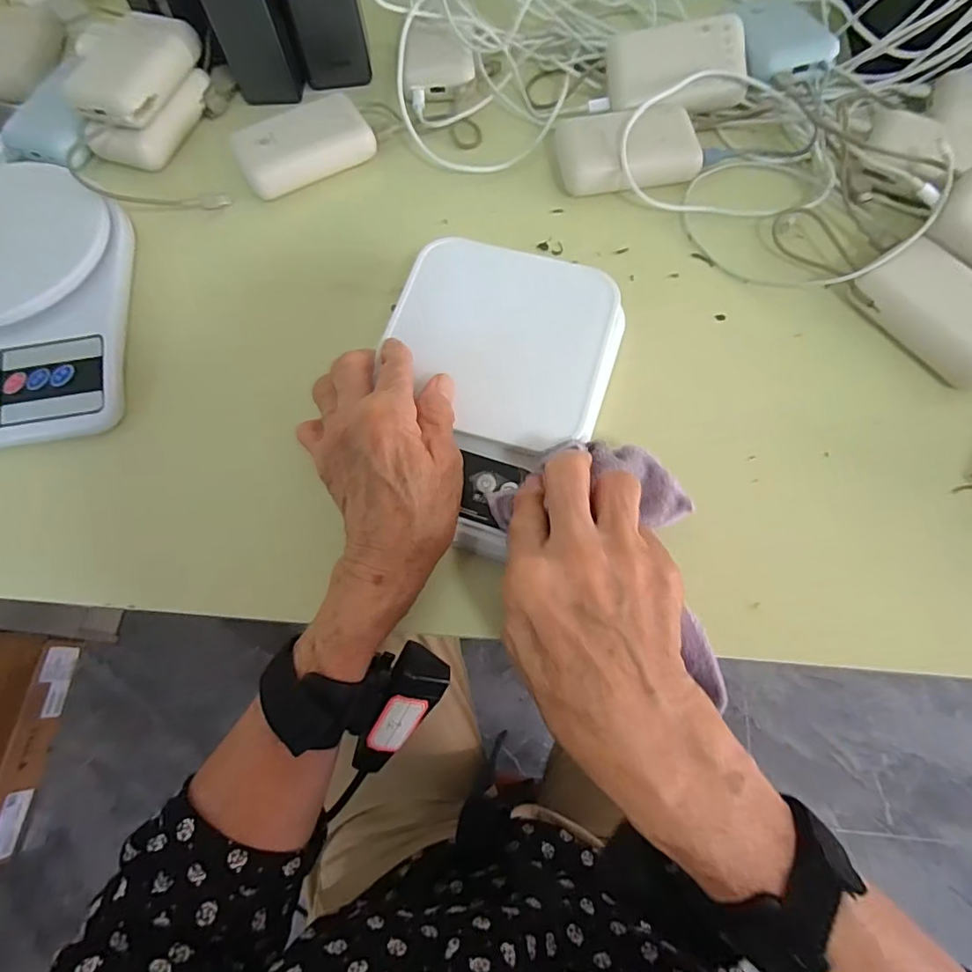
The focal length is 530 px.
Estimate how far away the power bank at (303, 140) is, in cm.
41.5
